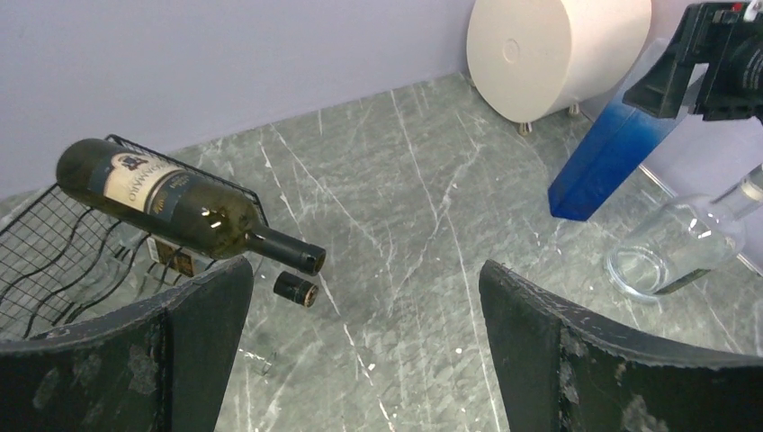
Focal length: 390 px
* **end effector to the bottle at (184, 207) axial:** 162 mm
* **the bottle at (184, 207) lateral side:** left
